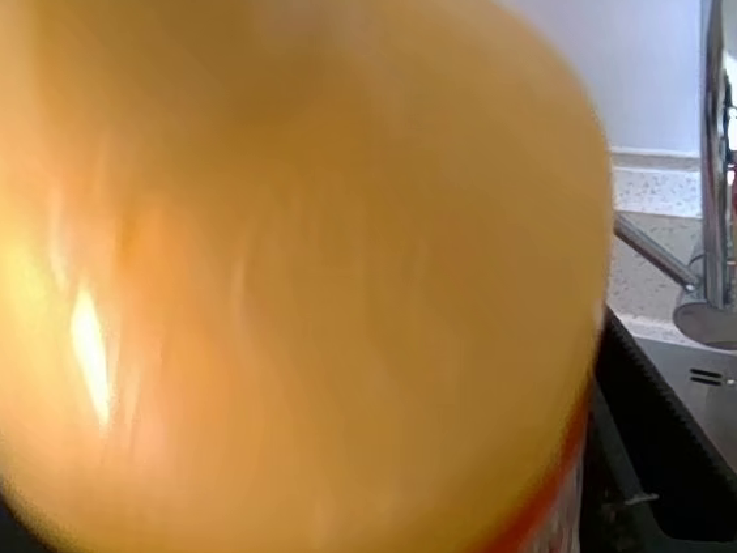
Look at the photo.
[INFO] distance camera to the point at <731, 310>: 0.45 m
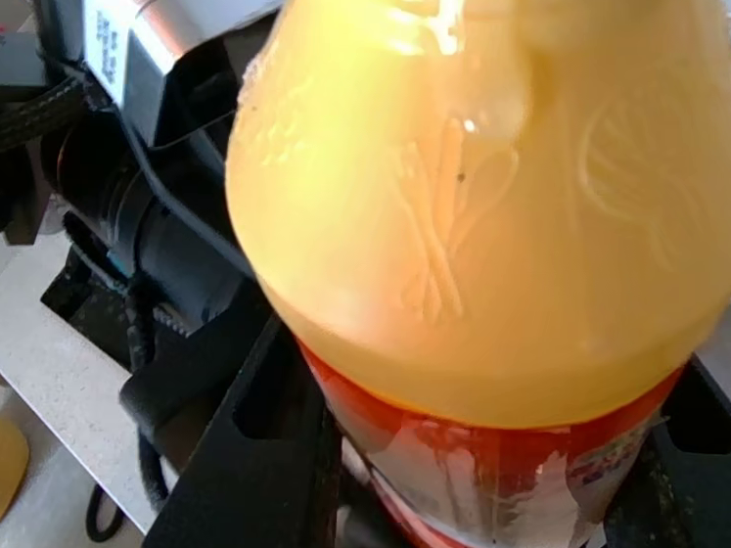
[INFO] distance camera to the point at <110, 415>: 0.68 m
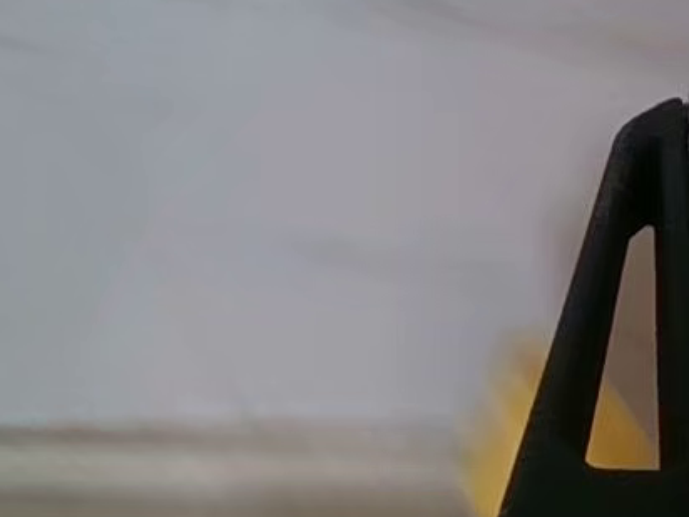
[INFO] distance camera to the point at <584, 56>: 0.28 m
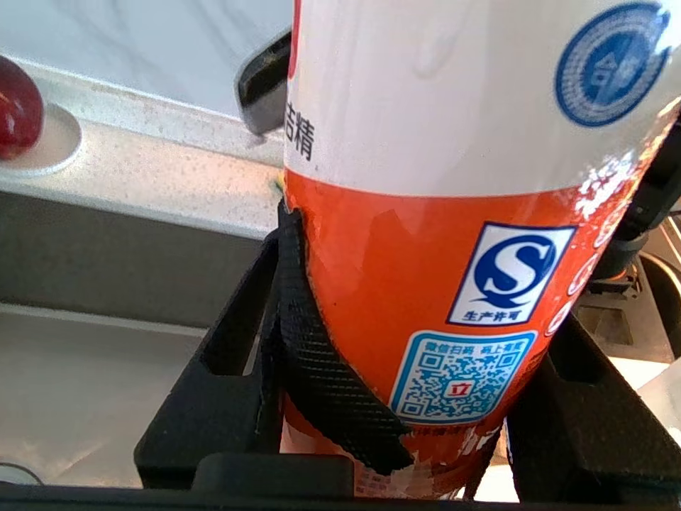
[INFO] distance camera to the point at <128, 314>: 0.55 m
